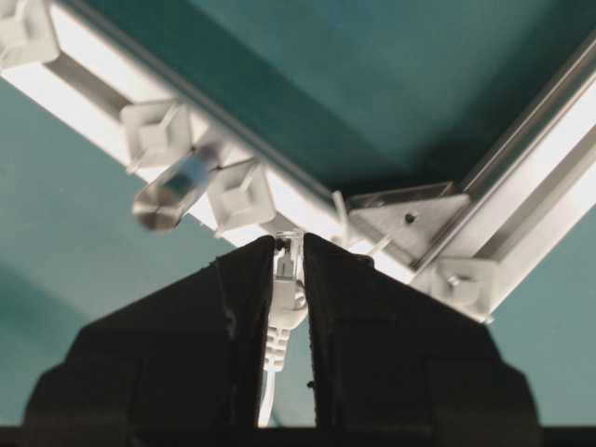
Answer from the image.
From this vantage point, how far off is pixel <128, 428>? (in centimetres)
Close to 6.7 centimetres.
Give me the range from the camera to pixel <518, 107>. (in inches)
Close to 8.4 inches.
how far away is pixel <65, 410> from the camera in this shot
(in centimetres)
Approximately 6.8 centimetres.
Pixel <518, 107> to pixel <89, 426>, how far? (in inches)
Around 7.5 inches, point to point.
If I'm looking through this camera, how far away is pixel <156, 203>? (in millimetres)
142 millimetres.
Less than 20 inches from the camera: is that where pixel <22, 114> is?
Yes
